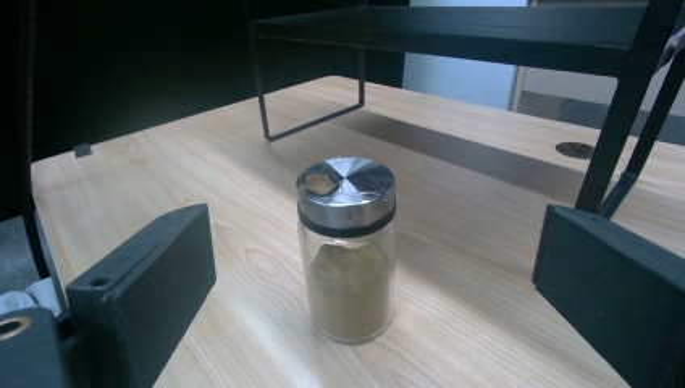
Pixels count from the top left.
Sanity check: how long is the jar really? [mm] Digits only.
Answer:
145
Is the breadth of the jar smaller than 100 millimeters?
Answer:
yes
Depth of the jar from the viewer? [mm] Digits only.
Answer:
236
